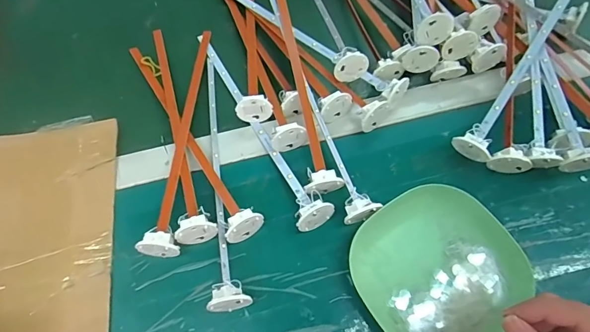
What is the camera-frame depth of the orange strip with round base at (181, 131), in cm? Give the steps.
Edge pixels: (205, 31), (172, 256)
True size across the line of sight: about 24.5 cm
Size in pixels = sqrt((205 - 172)^2 + (256 - 31)^2) = 227 px
Focal length: about 390 px
Depth = focal length * true size / size in pixels = 390 * 24.5 / 227 = 42.1 cm
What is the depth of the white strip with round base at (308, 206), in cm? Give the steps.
Edge pixels: (206, 49), (332, 215)
True size across the line of sight: about 22.7 cm
Size in pixels = sqrt((332 - 206)^2 + (215 - 49)^2) = 208 px
Depth = focal length * true size / size in pixels = 390 * 22.7 / 208 = 42.6 cm
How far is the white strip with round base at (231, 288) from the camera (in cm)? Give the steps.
Edge pixels: (212, 63), (211, 312)
True size across the line of sight: about 25.4 cm
Size in pixels = sqrt((212 - 211)^2 + (312 - 63)^2) = 249 px
Depth = focal length * true size / size in pixels = 390 * 25.4 / 249 = 39.8 cm
